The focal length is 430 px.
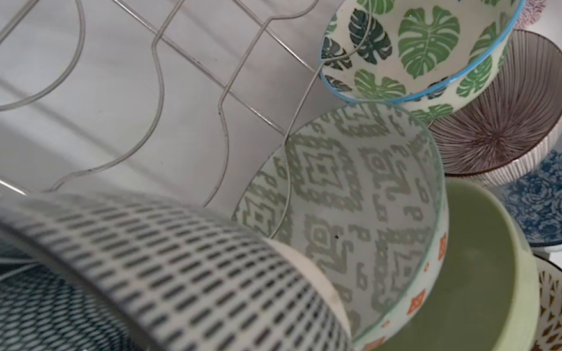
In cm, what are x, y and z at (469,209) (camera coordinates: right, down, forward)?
(9.7, 1.6, 20.6)

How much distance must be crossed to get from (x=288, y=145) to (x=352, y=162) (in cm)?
3.6

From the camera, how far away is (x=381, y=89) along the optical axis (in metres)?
0.269

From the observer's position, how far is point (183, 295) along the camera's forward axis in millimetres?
61

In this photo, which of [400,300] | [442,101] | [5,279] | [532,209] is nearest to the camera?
[5,279]

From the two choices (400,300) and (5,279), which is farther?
(400,300)

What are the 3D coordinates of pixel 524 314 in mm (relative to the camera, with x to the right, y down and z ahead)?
(105, 56, 168)

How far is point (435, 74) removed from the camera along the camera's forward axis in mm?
255

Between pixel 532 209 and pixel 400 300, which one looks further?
pixel 532 209

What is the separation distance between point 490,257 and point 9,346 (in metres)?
0.172

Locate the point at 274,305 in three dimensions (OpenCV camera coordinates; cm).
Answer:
(0.0, 1.9, 7.0)

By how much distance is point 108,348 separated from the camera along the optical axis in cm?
13.1

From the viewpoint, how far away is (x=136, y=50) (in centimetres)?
24.3

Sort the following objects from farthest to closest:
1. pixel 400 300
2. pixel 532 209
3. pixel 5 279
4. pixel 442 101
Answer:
pixel 532 209
pixel 442 101
pixel 400 300
pixel 5 279

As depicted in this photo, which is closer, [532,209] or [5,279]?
[5,279]

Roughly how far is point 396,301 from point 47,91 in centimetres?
18.2

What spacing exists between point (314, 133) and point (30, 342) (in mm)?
149

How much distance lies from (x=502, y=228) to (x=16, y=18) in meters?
0.241

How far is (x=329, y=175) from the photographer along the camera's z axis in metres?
0.240

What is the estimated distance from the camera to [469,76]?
0.626 ft

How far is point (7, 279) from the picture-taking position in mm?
111

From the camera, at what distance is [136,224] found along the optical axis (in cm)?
7.1
